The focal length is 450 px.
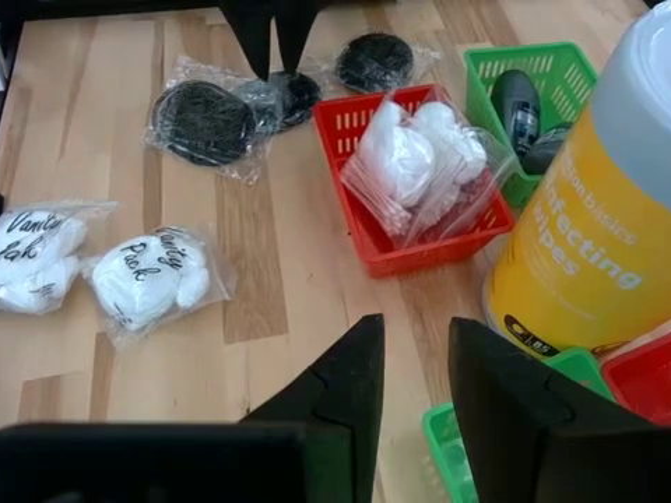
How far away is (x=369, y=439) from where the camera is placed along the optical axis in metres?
0.08

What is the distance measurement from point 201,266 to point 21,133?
9.68 inches

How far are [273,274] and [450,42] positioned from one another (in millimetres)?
339

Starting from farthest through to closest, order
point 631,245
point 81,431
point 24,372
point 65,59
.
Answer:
point 65,59 > point 24,372 > point 631,245 > point 81,431

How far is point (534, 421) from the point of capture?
0.06 meters

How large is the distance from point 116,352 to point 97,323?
1.12 inches

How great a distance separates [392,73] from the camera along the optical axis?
0.47 meters

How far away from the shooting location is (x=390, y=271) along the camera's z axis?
0.33 m

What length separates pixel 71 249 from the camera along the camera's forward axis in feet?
1.13

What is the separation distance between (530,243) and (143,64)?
0.42 m

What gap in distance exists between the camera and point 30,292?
0.32m

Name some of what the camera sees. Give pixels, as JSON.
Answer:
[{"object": "red basket", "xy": [401, 245]}]

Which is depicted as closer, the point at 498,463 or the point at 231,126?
the point at 498,463

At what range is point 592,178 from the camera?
0.583ft

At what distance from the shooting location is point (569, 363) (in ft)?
0.86

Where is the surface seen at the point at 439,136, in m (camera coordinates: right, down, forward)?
(0.078, -0.086, 0.333)

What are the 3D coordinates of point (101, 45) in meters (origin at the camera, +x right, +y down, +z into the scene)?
(-0.242, -0.215, 0.491)

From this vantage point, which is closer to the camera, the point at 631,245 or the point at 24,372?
the point at 631,245
